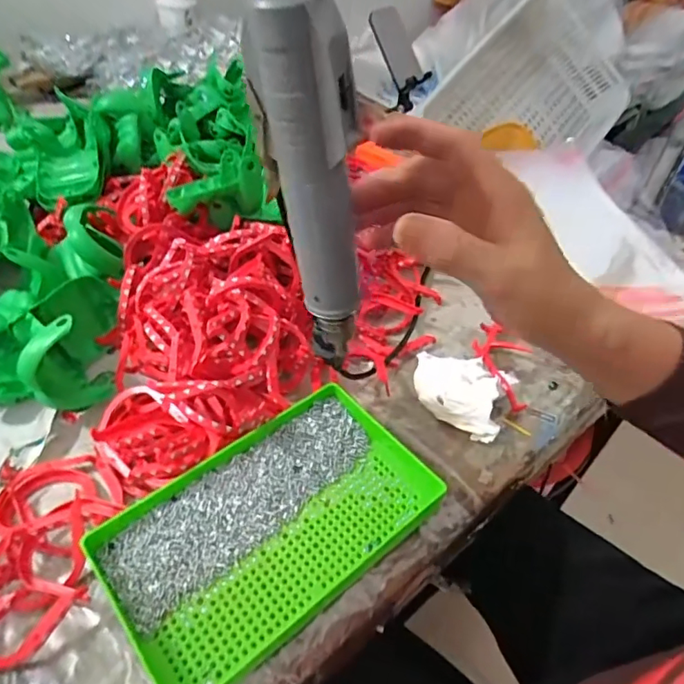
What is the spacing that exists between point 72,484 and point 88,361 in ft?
0.502

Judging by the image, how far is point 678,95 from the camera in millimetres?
1649

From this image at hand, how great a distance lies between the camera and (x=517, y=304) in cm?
26.4

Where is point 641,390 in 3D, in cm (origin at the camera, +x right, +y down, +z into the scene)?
(17.3, 2.9, 29.9)

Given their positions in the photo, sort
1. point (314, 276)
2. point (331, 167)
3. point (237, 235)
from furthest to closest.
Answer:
point (237, 235) → point (314, 276) → point (331, 167)

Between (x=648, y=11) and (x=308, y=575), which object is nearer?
(x=308, y=575)

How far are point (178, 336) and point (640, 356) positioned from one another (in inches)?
14.50

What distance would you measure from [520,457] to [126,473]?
13.87 inches

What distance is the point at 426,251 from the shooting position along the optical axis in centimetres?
24.7

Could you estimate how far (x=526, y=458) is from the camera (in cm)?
48.1

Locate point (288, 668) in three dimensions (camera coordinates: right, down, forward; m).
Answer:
(-0.038, 0.231, 0.358)

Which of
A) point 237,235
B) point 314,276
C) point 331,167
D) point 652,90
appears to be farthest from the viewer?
point 652,90

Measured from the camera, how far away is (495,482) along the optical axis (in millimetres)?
463

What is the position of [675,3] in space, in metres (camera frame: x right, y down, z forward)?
(1.006, -1.019, 1.625)

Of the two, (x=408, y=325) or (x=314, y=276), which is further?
(x=408, y=325)

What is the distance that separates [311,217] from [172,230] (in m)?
0.363

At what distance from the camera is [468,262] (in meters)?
0.248

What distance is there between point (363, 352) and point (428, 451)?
13.3 cm

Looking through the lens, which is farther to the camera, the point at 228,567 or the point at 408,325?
the point at 408,325

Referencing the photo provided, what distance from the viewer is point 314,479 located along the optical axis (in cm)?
44.0

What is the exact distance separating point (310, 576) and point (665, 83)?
6.124 feet

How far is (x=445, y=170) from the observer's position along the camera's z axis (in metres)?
0.277

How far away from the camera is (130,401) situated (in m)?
0.482
